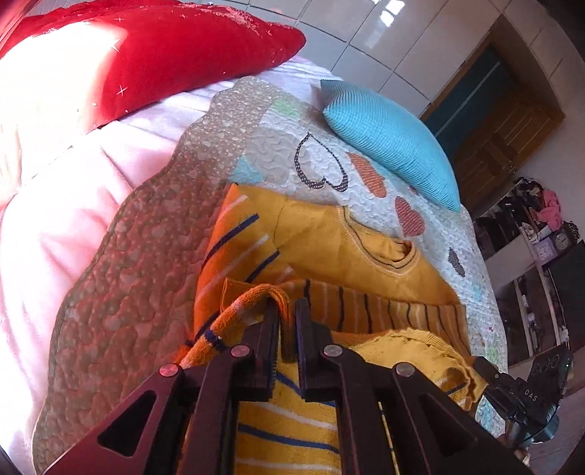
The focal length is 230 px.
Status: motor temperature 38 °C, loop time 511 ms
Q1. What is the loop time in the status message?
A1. 511 ms

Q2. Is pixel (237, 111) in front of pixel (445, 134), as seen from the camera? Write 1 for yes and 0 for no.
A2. 1

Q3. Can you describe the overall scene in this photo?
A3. A striped yellow and orange garment lies on a bed covered with a heart-patterned cloth, with black gripper fingers reaching over it. A red cushion and a blue cushion sit on the bed. Cluttered shelves and a brown wooden surface are visible on the right.

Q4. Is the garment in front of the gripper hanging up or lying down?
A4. Lying down, partly bunched up

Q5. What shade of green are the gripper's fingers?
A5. They aren't green; they are black.

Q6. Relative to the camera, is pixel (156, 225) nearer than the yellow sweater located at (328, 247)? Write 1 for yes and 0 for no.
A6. 1

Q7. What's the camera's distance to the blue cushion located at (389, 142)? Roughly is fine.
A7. 43 cm

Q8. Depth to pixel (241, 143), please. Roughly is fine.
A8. 32 cm

